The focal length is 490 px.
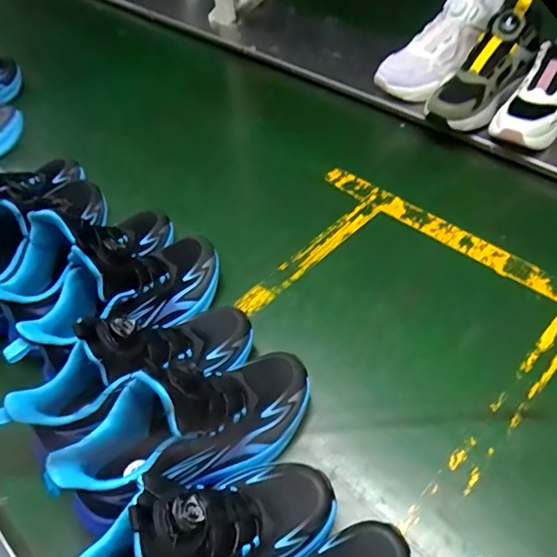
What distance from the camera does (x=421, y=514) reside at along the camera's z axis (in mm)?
431

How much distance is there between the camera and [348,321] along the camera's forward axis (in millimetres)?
576

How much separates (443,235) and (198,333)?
0.371m

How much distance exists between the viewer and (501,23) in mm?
781

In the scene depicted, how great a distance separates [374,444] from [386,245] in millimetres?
283

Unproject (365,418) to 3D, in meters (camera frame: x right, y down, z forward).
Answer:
(0.090, 0.145, 0.496)

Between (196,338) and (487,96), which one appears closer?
(196,338)

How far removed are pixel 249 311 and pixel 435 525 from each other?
12.12 inches

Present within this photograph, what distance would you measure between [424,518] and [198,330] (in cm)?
28.2

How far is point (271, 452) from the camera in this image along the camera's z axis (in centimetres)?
46.2

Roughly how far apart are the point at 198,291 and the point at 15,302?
193mm

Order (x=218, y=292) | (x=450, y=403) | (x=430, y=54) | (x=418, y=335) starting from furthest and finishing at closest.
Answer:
1. (x=430, y=54)
2. (x=218, y=292)
3. (x=418, y=335)
4. (x=450, y=403)

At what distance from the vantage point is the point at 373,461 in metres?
0.467

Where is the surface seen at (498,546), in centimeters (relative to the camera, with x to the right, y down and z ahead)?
(19.0, 23.2, 40.7)

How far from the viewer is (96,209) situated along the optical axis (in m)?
0.668

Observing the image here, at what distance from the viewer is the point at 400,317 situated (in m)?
0.576

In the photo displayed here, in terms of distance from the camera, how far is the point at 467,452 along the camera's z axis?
46.5cm

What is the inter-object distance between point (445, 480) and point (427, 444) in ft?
0.122

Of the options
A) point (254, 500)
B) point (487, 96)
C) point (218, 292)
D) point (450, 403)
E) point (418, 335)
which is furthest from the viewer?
point (487, 96)

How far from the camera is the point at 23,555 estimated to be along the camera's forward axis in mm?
450

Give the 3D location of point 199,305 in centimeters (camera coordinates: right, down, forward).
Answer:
(-9.5, 3.3, 58.5)

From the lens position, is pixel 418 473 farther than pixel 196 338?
No

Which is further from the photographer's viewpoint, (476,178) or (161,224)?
(476,178)
